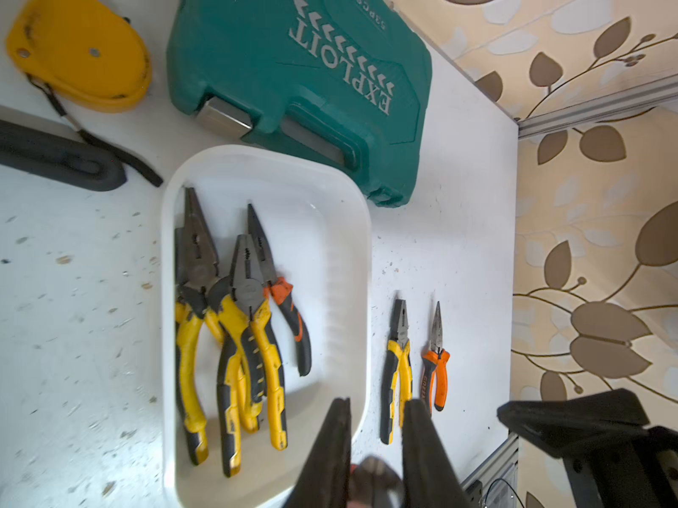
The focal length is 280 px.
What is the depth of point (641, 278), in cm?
57.6
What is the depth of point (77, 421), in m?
0.19
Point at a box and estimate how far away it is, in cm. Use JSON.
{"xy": [325, 263], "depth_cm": 31.4}
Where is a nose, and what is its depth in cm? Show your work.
Position in the image: (375, 477)
Endpoints: (349, 481), (402, 481)
Span in pixels = 402 - 349 = 53 px
Physical span ≈ 1.2 cm
Depth = focal length × physical span / span in pixels = 280 × 1.2 / 53 = 6.3 cm
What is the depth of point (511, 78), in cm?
56.0
